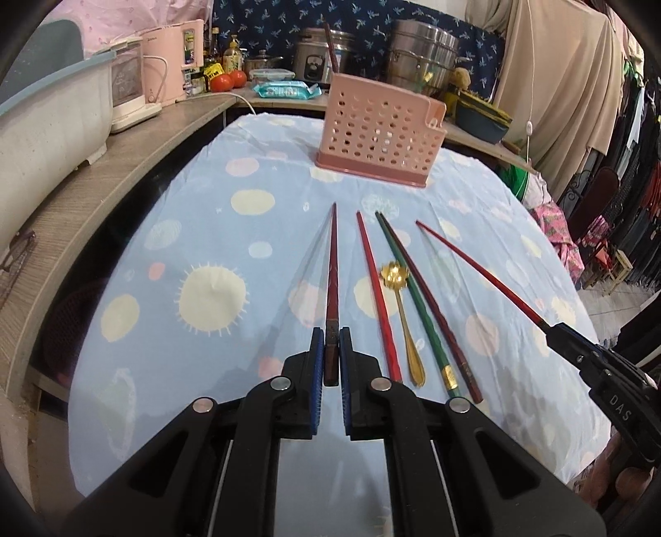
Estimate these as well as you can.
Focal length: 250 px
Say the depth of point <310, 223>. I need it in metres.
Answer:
Depth: 0.274 m.
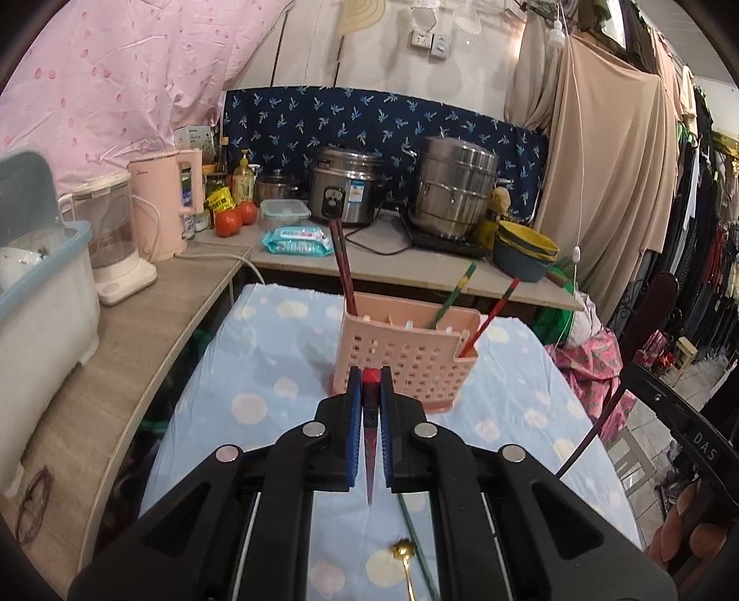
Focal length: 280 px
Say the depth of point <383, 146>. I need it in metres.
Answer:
Depth: 1.045 m.
